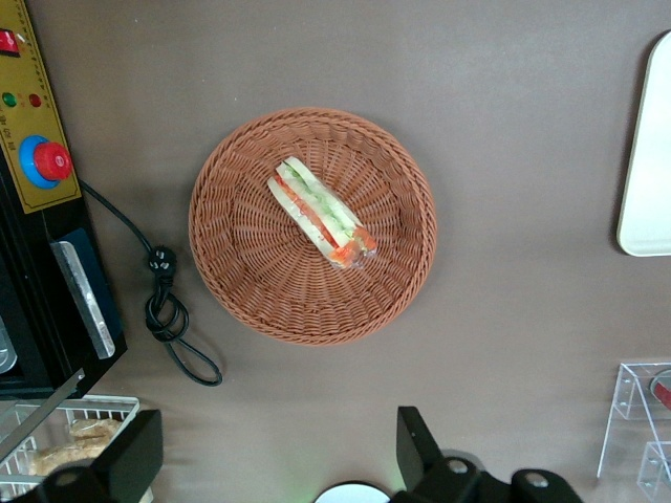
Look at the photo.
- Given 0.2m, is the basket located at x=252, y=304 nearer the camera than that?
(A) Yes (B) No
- (B)
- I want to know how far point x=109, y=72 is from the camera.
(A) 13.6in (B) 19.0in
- (B)
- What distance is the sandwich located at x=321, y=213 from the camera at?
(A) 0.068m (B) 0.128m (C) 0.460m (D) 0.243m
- (C)
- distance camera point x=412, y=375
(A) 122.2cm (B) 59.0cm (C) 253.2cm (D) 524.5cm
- (B)
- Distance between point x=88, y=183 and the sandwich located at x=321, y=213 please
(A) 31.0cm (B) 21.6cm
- (A)
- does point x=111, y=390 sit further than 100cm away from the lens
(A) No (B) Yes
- (A)
